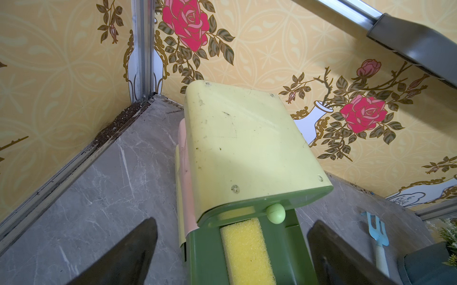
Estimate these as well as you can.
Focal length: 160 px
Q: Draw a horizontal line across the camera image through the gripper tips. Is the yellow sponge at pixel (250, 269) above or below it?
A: Below.
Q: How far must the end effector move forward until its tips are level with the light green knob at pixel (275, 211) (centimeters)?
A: 8 centimeters.
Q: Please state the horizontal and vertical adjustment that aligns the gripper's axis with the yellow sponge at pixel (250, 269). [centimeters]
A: Right: 3 centimeters and down: 19 centimeters.
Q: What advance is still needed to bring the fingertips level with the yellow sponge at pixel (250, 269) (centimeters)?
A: 7 centimeters.
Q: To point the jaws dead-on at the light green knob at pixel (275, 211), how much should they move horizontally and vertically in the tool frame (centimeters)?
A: Right: 6 centimeters and down: 8 centimeters.
